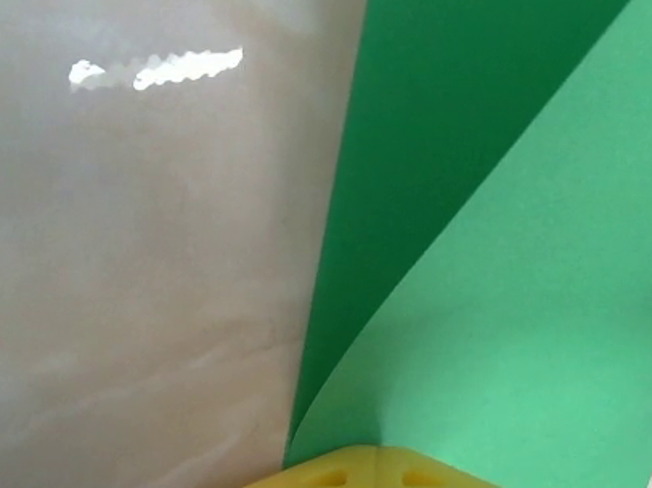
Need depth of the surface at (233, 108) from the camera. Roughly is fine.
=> 7 centimeters, roughly.
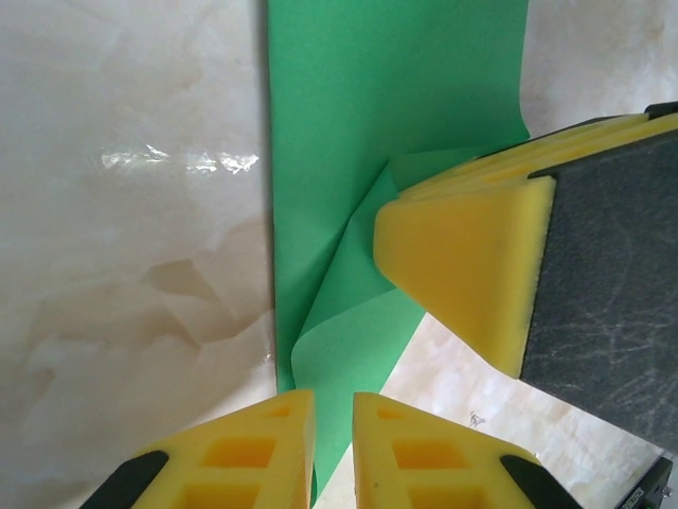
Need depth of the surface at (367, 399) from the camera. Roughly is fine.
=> 8 centimeters, roughly.
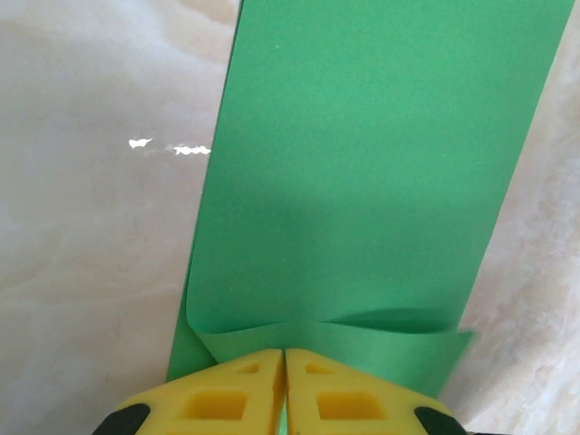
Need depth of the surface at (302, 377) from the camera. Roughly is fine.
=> 7 centimeters, roughly.
